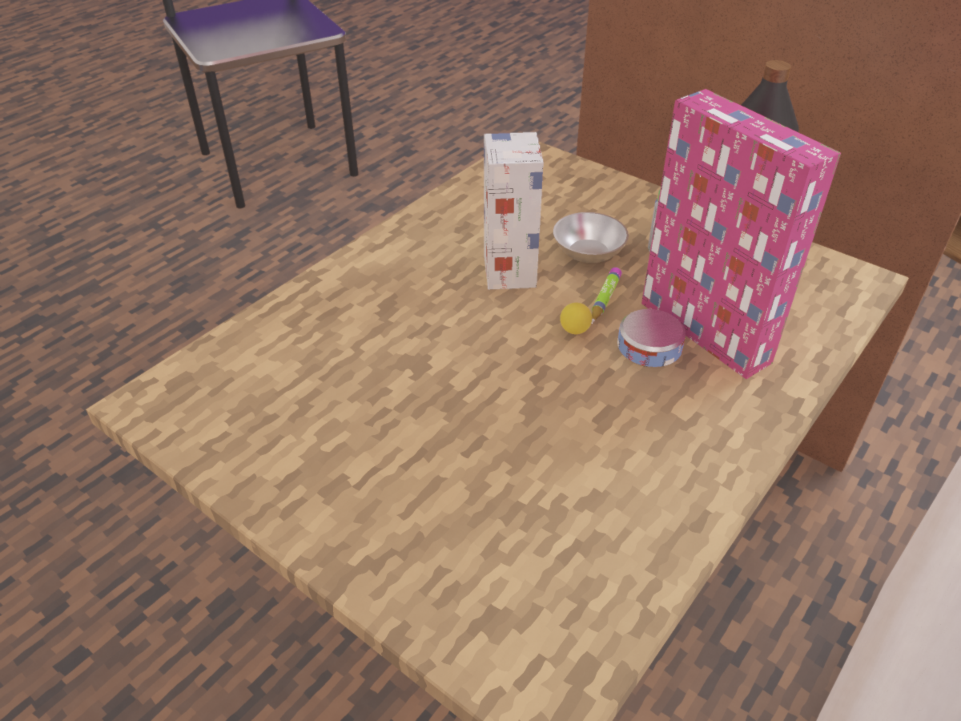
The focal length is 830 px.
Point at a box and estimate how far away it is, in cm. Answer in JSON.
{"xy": [734, 227], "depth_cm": 96.6}
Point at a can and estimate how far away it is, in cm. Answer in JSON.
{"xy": [651, 338], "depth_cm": 106.1}
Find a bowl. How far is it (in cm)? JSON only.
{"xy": [590, 236], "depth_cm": 127.9}
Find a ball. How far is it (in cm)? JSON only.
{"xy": [576, 318], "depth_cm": 109.0}
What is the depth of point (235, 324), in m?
1.137
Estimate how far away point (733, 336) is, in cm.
104.2
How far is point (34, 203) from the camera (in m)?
2.576
